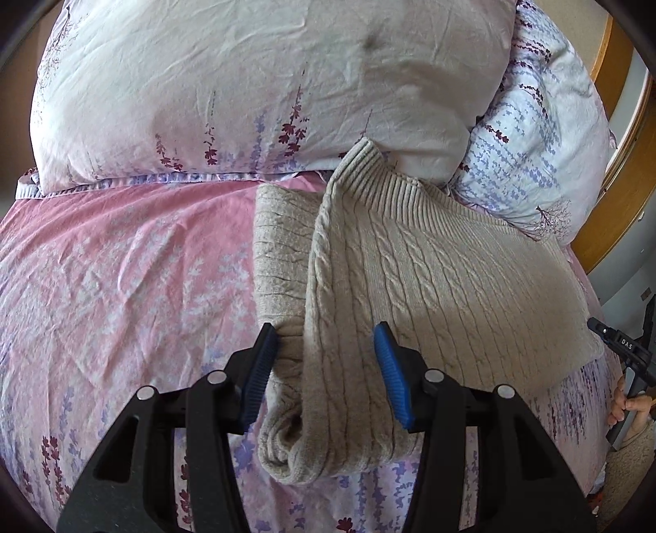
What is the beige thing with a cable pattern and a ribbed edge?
A knitted garment, partly folded

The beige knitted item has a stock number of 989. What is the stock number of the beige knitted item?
989

Estimate depth: the point at (x=170, y=91). Measure in cm. Return JSON.
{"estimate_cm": 11.1}

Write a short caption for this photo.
Robot gripper over a folded knit on a bed

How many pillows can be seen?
Two

